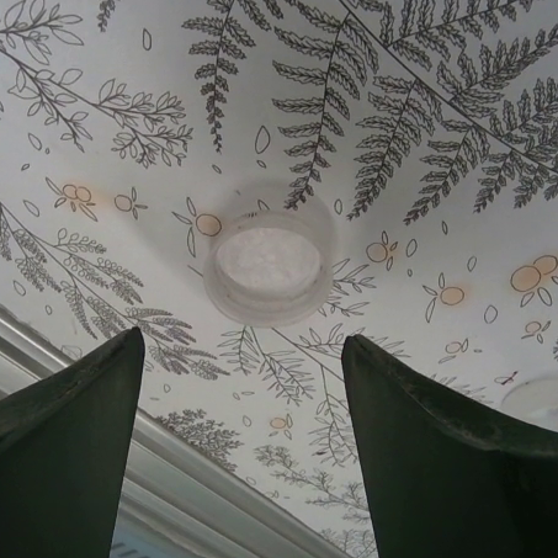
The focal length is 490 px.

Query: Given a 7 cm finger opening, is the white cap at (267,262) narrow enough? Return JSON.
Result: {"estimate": true}
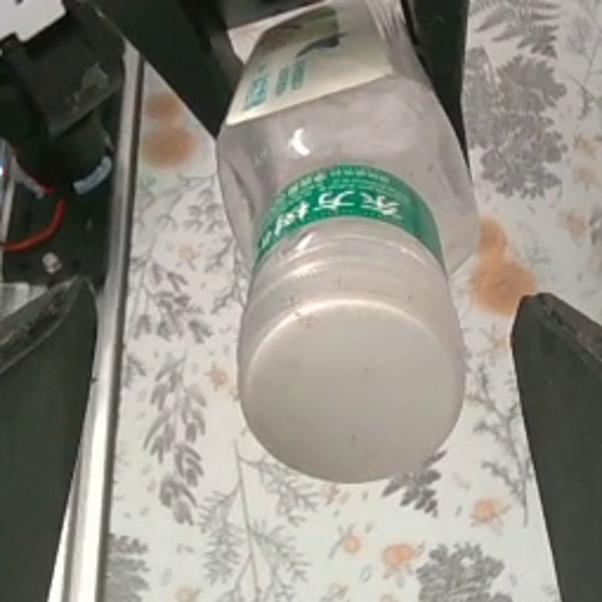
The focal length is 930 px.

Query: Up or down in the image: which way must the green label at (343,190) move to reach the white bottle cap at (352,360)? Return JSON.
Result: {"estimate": "down"}
